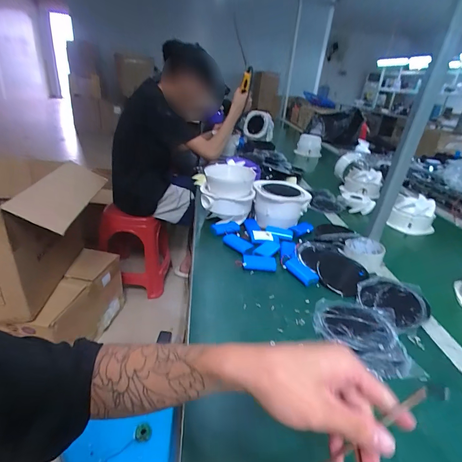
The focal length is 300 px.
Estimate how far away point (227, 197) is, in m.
0.715
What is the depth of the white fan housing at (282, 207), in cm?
83.5
